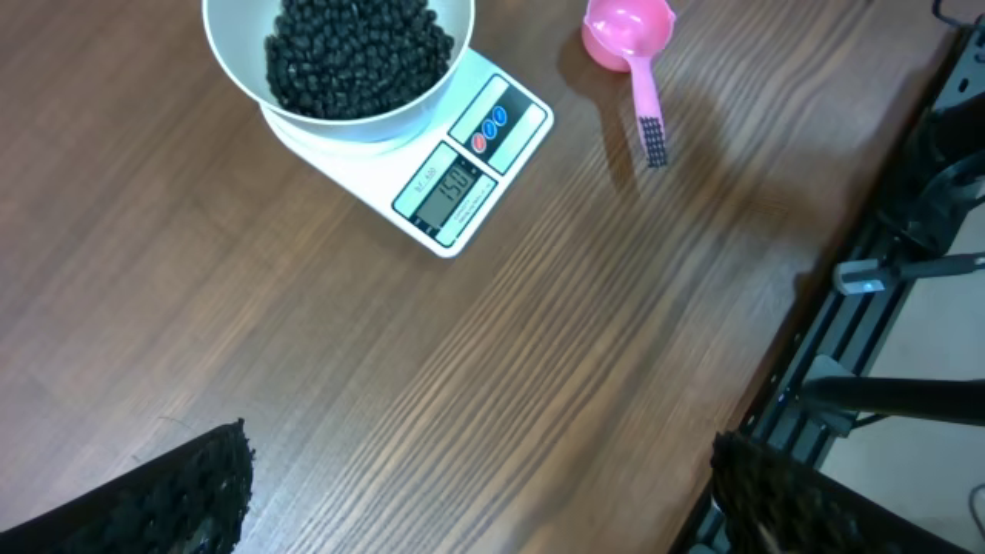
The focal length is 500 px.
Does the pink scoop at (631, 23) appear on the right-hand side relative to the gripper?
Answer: yes
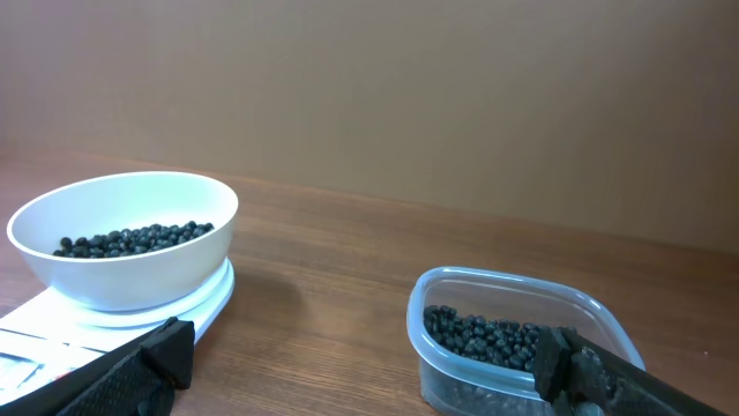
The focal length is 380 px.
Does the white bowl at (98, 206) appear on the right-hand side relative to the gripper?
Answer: no
